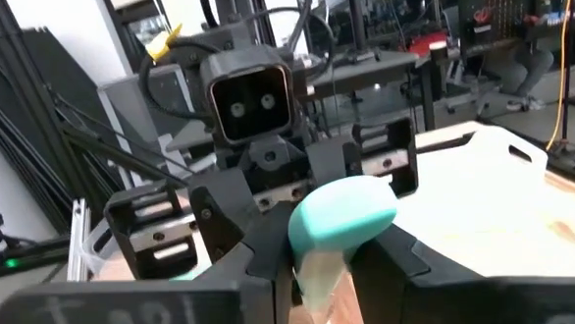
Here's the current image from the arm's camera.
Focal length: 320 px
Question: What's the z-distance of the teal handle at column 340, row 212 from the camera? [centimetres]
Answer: Roughly 7.0 cm.

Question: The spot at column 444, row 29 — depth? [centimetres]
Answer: Looks like 215.7 cm.

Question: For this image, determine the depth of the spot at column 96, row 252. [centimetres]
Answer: I'd estimate 46.2 cm.

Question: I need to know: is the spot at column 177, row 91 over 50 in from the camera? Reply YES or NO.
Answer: YES

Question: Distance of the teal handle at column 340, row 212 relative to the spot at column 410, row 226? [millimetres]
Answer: Close to 356 mm.

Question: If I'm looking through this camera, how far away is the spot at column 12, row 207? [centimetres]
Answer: About 233.0 cm.

